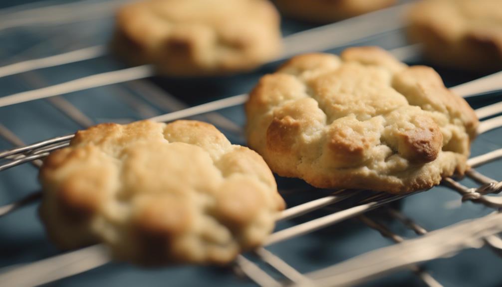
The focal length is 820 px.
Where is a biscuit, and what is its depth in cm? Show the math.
Pixel: (158, 192)
Opposite edges: (42, 182), (282, 200)
Size in pixels = sqrt((282 - 42)^2 + (200 - 182)^2) = 241 px
Actual size ≈ 6.3 cm
Distance from the camera = focal length * actual size / size in pixels = 820 * 6.3 / 241 = 21.4 cm
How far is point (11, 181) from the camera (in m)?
0.273
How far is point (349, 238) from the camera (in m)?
0.254
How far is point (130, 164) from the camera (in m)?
0.219
